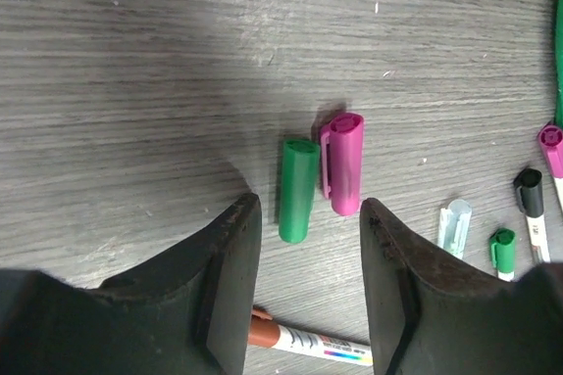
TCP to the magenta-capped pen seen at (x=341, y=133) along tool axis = 1.1cm.
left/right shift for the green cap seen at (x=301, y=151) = 0.2cm to the left.
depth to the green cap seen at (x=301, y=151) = 13.5cm.
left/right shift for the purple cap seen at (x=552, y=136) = 12.5cm to the right.
